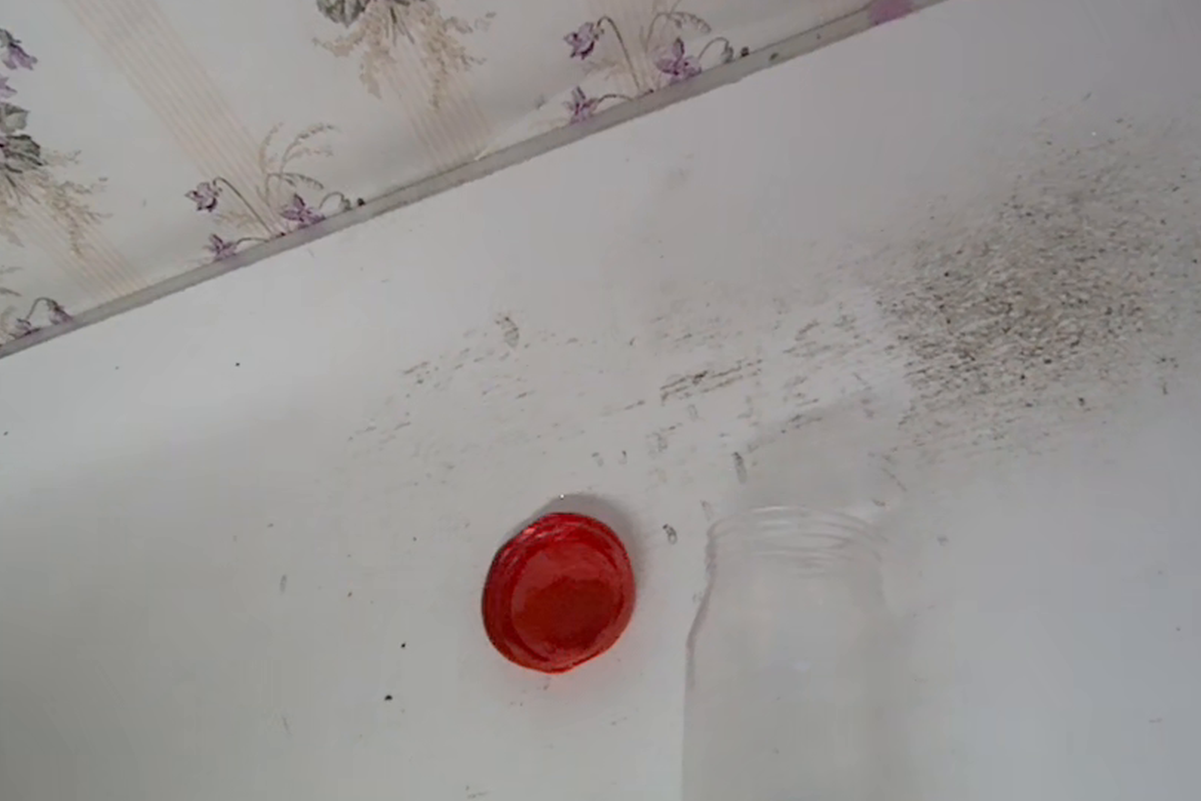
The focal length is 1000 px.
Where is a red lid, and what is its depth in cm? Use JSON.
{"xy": [558, 586], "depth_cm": 42.6}
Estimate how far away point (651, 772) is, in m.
0.384
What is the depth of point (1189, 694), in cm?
33.5
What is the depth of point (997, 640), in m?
0.362
